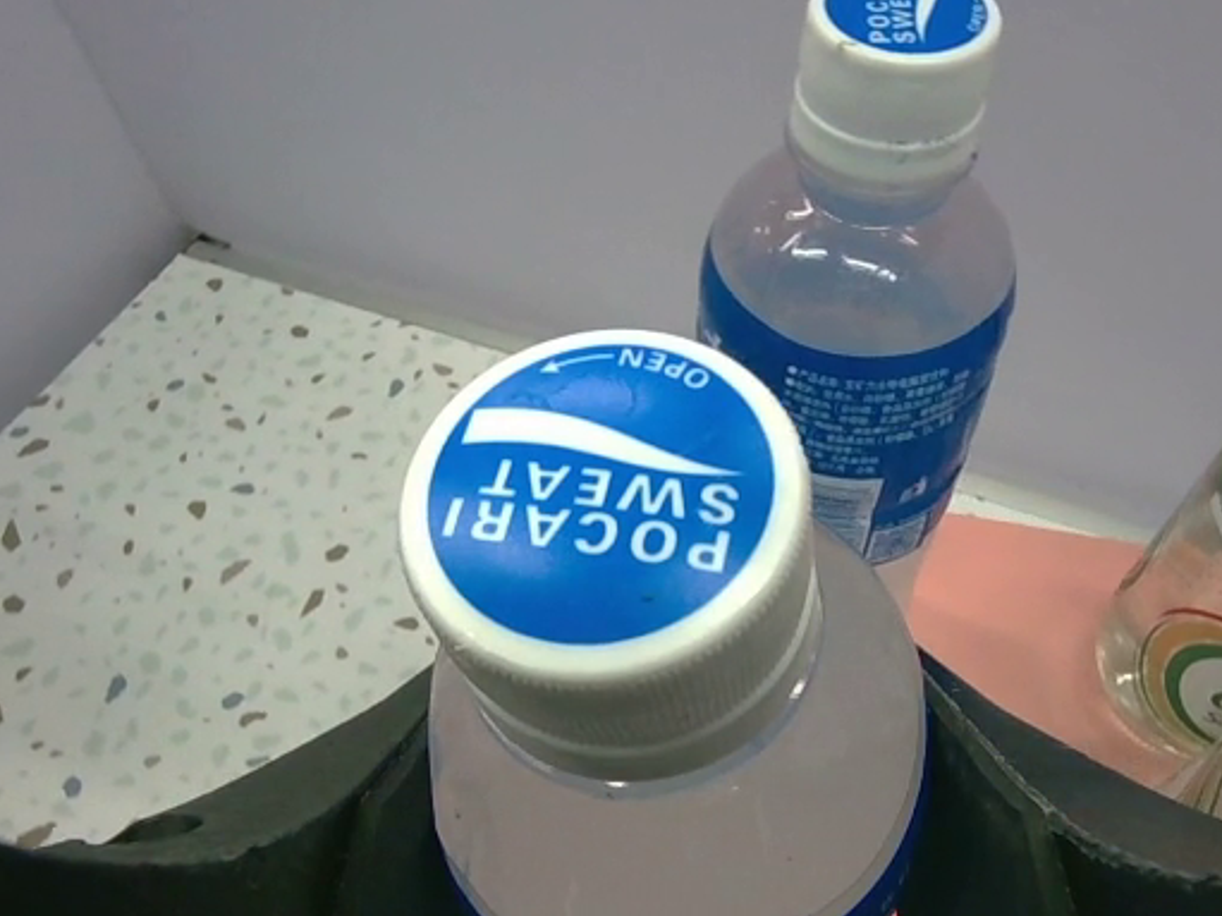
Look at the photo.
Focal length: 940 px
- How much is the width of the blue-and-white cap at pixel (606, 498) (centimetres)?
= 2.7
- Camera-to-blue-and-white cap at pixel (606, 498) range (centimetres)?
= 6.5
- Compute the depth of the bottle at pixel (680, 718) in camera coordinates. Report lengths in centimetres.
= 6.9
